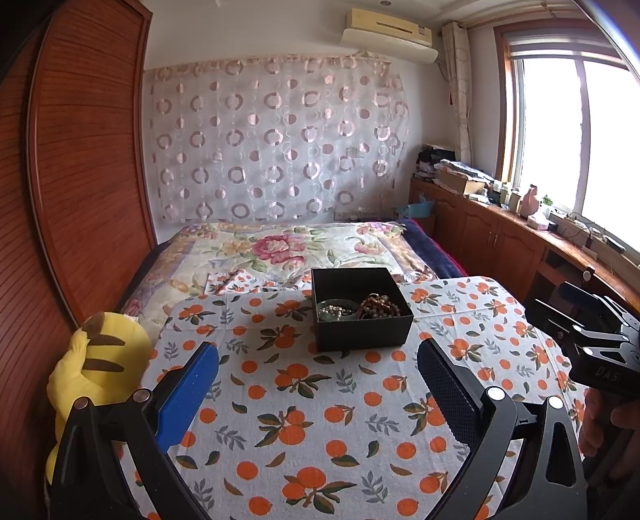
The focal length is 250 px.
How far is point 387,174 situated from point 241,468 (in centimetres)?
228.9

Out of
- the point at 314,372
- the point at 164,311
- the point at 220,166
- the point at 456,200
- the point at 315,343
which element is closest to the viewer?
the point at 314,372

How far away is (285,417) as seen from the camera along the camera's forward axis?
228mm

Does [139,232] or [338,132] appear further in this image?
[338,132]

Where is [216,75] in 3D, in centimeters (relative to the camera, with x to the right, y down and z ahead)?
(-83.7, -153.1, 148.8)

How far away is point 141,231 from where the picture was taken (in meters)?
1.007

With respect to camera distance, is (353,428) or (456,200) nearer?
(353,428)

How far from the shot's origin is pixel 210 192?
76.65 inches

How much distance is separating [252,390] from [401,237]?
4.224 ft

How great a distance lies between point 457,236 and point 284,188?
4.797ft

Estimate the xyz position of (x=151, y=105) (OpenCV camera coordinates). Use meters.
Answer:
(-1.426, -1.348, 1.447)

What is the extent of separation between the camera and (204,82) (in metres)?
1.495

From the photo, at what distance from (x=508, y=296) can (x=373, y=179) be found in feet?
6.232

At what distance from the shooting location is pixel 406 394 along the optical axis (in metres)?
0.254

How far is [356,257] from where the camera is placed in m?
1.146

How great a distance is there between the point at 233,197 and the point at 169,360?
1935mm

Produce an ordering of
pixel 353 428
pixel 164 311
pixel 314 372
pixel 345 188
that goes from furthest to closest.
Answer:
pixel 345 188 > pixel 164 311 > pixel 314 372 > pixel 353 428

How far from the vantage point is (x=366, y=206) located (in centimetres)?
224.0

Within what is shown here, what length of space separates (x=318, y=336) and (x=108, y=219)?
0.974 m

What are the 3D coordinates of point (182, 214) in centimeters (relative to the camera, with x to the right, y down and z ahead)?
(-123.3, -42.2, 196.5)

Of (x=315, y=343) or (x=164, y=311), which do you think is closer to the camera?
(x=315, y=343)

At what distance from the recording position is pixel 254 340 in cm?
33.0

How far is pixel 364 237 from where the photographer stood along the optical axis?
1.346 m
